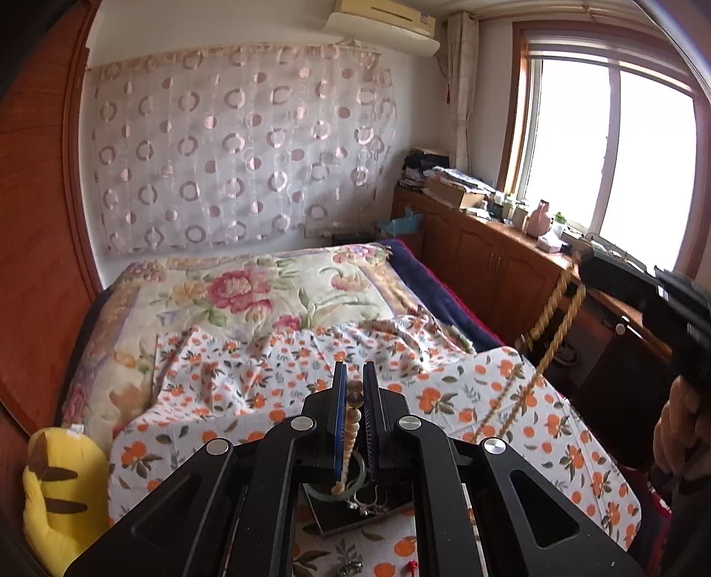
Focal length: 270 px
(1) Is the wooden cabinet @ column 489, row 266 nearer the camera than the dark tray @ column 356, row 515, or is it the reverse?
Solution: dark tray
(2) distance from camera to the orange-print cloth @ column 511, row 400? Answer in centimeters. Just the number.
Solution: 36.0
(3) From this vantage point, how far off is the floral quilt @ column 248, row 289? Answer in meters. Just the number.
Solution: 1.019
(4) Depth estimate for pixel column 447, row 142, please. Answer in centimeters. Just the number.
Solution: 187.2
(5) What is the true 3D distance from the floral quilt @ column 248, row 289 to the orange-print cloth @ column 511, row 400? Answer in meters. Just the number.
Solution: 0.958
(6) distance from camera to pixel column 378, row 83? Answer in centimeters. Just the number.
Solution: 156.0
